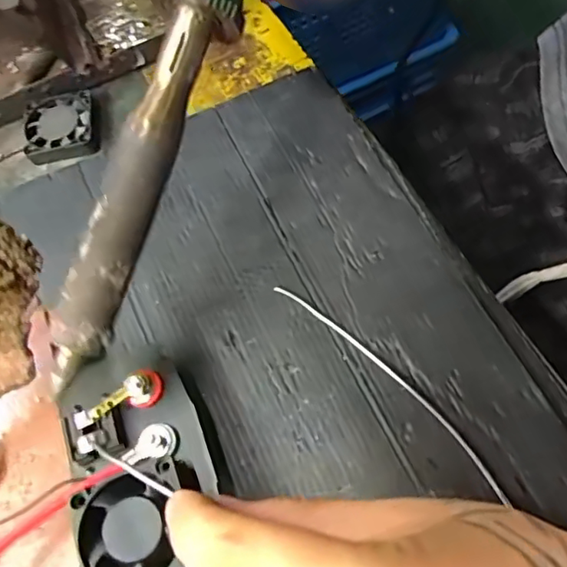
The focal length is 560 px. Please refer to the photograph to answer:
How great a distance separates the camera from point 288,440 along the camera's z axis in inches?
9.71

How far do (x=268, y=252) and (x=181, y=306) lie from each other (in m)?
0.050

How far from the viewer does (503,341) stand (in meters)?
0.252

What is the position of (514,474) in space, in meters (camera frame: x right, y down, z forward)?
(0.095, 0.079, 0.230)

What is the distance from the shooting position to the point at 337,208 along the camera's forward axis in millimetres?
289

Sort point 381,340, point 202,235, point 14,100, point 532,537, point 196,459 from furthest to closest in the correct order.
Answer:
point 14,100 → point 202,235 → point 381,340 → point 196,459 → point 532,537

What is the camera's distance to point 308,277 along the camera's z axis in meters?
0.277

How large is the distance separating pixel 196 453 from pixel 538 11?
36.64 inches

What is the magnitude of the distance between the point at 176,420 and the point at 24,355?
0.224ft

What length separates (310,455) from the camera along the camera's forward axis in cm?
24.4

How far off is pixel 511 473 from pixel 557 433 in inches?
1.05

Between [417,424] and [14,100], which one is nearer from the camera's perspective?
[417,424]

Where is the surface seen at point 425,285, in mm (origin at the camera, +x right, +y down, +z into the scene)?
(67, 1, 264)

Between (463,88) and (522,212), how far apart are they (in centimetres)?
12.0

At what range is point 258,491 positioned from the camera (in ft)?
0.792

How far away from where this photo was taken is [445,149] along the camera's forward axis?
0.432m

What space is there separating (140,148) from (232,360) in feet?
0.383

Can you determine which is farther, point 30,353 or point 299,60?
point 299,60

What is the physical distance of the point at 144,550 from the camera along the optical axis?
0.659 ft

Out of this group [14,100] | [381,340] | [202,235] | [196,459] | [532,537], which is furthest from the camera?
[14,100]

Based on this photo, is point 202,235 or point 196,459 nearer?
point 196,459

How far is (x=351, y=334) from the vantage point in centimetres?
26.1

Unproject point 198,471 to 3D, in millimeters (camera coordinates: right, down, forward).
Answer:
(-35, 77, 232)
